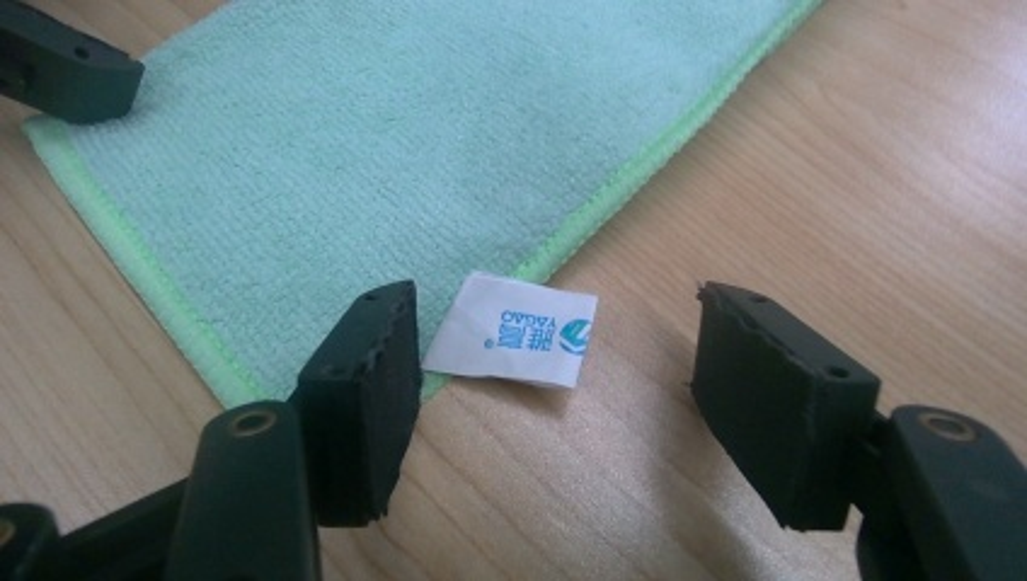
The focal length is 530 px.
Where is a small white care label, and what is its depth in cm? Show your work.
Location: (514, 328)
Edges: (444, 318), (584, 348)
Span in the image = √((584 − 444)² + (348 − 318)²) = 143 px
Physical span ≈ 2.5 cm
Distance = focal length × physical span / span in the image = 530 × 2.5 / 143 = 9.3 cm
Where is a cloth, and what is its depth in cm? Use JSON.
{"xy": [362, 144], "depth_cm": 11.9}
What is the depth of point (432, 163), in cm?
11.4
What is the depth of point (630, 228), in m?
0.13
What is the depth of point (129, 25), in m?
0.16
